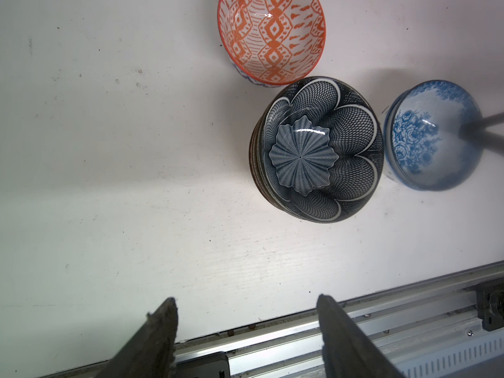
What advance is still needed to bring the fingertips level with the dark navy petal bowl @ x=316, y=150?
0.150 metres
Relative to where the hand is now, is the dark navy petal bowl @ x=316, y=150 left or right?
right
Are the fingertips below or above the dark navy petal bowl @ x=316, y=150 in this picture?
below
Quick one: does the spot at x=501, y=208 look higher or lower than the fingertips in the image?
higher
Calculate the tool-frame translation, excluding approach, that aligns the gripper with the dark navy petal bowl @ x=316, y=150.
right by 0.068 metres and up by 0.021 metres
